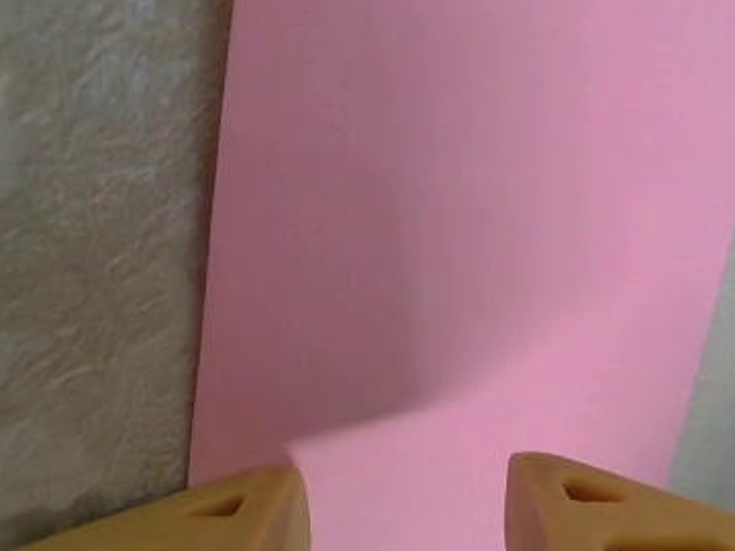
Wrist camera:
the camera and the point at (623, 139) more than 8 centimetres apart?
yes
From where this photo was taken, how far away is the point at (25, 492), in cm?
The camera is 7.5 centimetres from the point at (25, 492).
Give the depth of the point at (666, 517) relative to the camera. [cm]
That's 7.5 centimetres.
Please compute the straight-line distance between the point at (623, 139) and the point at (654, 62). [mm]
Roughly 11 millimetres.
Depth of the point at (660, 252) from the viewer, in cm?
Roughly 12.4 centimetres.
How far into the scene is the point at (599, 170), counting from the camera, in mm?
The camera is 107 millimetres from the point at (599, 170).
